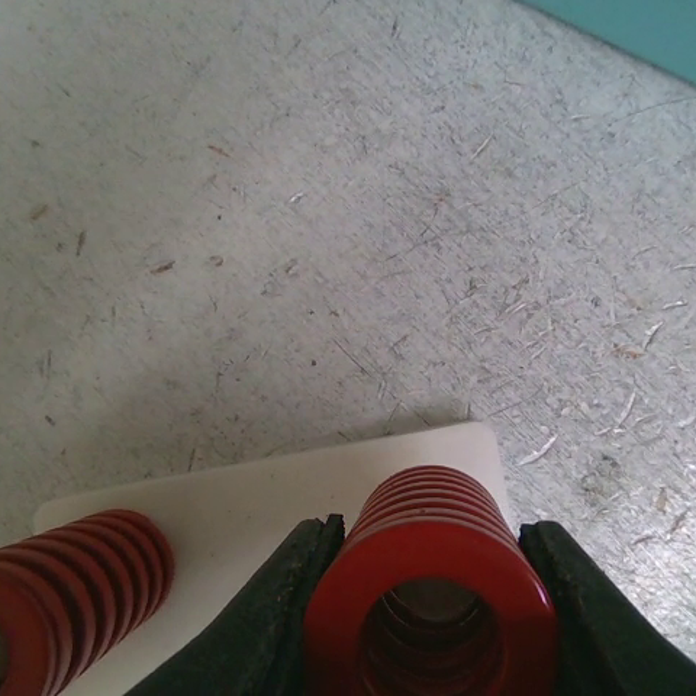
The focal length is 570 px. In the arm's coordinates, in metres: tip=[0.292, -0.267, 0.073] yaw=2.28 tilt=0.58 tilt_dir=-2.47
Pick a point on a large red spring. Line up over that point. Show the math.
Large red spring: pixel (428, 516)
Spot straight below the gripper: (435, 553)
Error right in the image: about -0.001 m
Error up in the image: about 0.009 m
Image right, in the arm's axes = (cos(yaw), sin(yaw)) = (cos(2.28), sin(2.28)) = (-0.651, 0.759)
Image up, in the arm's axes = (-sin(yaw), cos(yaw)) = (-0.759, -0.651)
Move = error right * image right + error up * image up = -0.001 * (-0.651, 0.759) + 0.009 * (-0.759, -0.651) = (-0.006, -0.007) m
New position = tip + move = (0.292, -0.267) + (-0.006, -0.007) = (0.286, -0.274) m
Length of the move = sqrt((-0.006)^2 + (-0.007)^2) = 0.009 m
Already lined up (within 0.02 m)? 0.009 < 0.02, so yes
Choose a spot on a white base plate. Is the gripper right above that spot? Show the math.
White base plate: pixel (248, 495)
Spot straight below the gripper: (435, 553)
Error right in the image: about -0.051 m
Error up in the image: about 0.004 m
Image right, in the arm's axes = (cos(yaw), sin(yaw)) = (cos(2.28), sin(2.28)) = (-0.651, 0.759)
Image up, in the arm's axes = (-sin(yaw), cos(yaw)) = (-0.759, -0.651)
Move = error right * image right + error up * image up = -0.051 * (-0.651, 0.759) + 0.004 * (-0.759, -0.651) = (0.030, -0.041) m
New position = tip + move = (0.292, -0.267) + (0.030, -0.041) = (0.322, -0.308) m
Length of the move = sqrt(0.030^2 + (-0.041)^2) = 0.051 m
Lined up (within 0.02 m)? 0.051 >= 0.02, so no
